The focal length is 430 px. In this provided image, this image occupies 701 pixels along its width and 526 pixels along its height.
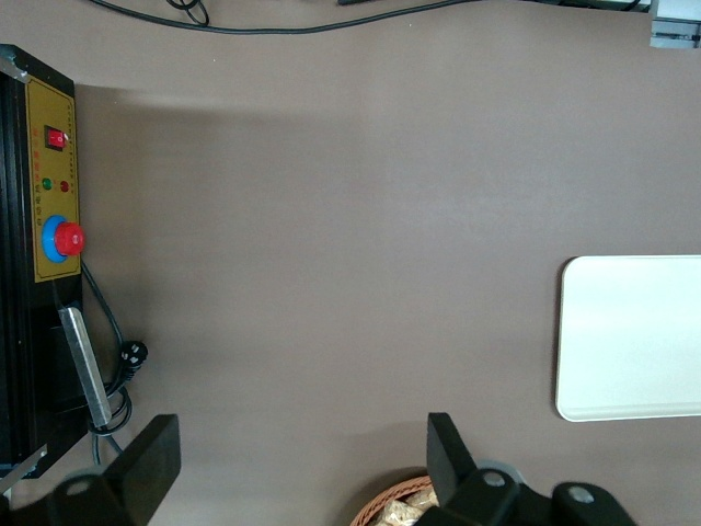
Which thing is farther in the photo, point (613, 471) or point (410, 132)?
point (613, 471)

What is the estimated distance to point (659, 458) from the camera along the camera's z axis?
0.688 m

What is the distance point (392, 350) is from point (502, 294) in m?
0.182

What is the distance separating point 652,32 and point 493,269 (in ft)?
1.358

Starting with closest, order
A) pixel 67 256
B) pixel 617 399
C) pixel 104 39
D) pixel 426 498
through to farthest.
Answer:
1. pixel 67 256
2. pixel 104 39
3. pixel 426 498
4. pixel 617 399

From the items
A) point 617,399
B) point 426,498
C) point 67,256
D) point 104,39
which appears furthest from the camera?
point 617,399

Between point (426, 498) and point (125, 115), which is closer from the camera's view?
point (125, 115)

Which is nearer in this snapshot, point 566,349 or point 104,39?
point 104,39

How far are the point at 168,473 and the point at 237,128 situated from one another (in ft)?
1.675

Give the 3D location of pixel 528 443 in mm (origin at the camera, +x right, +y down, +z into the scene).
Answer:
(273, 272, 660)

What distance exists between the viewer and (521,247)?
2.045 ft

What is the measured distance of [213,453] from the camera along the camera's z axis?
23.82 inches

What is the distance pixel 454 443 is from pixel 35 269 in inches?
19.25

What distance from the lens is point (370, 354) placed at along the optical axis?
0.616 meters

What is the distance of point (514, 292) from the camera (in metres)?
0.630

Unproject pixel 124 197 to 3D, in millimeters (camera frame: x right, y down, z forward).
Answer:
(-300, -93, 553)

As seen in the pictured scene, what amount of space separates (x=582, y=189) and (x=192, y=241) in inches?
22.18

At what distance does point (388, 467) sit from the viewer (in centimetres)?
63.7

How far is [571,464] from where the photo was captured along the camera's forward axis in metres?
0.671

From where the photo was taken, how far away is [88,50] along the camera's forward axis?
53.2 cm

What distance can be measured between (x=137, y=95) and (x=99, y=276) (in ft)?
0.791

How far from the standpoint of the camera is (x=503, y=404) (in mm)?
649

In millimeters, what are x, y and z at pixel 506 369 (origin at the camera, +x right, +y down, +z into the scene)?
(232, 153, 643)
